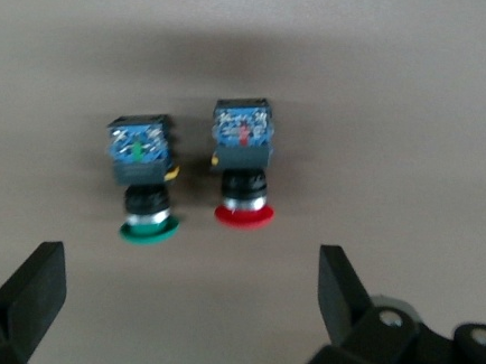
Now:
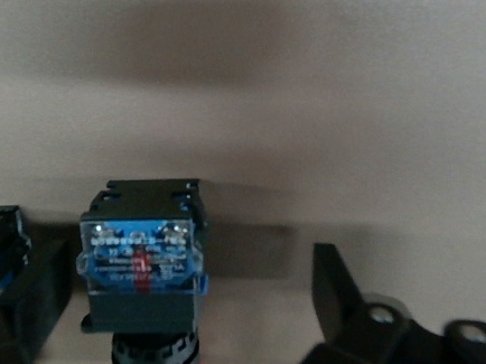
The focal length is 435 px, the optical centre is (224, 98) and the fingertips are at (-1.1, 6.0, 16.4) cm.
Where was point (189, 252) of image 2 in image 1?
[268, 123]
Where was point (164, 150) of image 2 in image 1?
[246, 85]
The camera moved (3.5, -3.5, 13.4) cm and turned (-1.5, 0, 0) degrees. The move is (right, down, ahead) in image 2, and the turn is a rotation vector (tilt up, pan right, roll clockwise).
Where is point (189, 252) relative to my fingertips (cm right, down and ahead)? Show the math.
Match in image 1: (268, 123)
Lens distortion: small
With the camera's turn undone = (268, 123) rotated by (1.5, 0, 0) degrees = (268, 112)
Disparity in y = 112 - 252 = -140 px
Pixels from centre = 112 - 98 = 14 px
Depth = (focal length · move down - pixels from centre · move ahead) / disparity = (435 · (-3.5) - 14 · 13.4) / (-140) = (-1522.5 - 187.6) / (-140) = -1710.1 / (-140) = 12.2 cm
Right of the camera = (x - centre x) · depth / focal length = (189 - 224) · 12.2 / 435 = -1.0 cm
Down from the camera = (y - centre y) · depth / focal length = (252 - 98) · 12.2 / 435 = 4.3 cm
From the fingertips = (right, down, depth) - fingertips = (-1.0, 4.3, 12.2) - (-1.1, 6.0, 16.4) = (0.1, -1.7, -4.2) cm
Between the fingers? no
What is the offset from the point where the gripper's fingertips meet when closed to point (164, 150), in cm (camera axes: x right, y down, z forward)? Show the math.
Match in image 1: (246, 85)
Lens distortion: small
With the camera's turn undone = (246, 85) rotated by (1.5, 0, 0) degrees = (246, 74)
Disparity in x = 246 - 164 = 82 px
Pixels from centre = 246 - 224 = 22 px
Depth = (focal length · move right - pixels from centre · move ahead) / disparity = (435 · 3.5 - 22 · 13.4) / 82 = (1522.5 - 294.8) / 82 = 1227.7 / 82 = 15.0 cm
Right of the camera = (x - centre x) · depth / focal length = (164 - 224) · 15.0 / 435 = -2.1 cm
Down from the camera = (y - centre y) · depth / focal length = (150 - 98) · 15.0 / 435 = 1.8 cm
From the fingertips = (right, down, depth) - fingertips = (-2.1, 1.8, 15.0) - (-1.1, 6.0, 16.4) = (-1.0, -4.2, -1.4) cm
Between the fingers? no
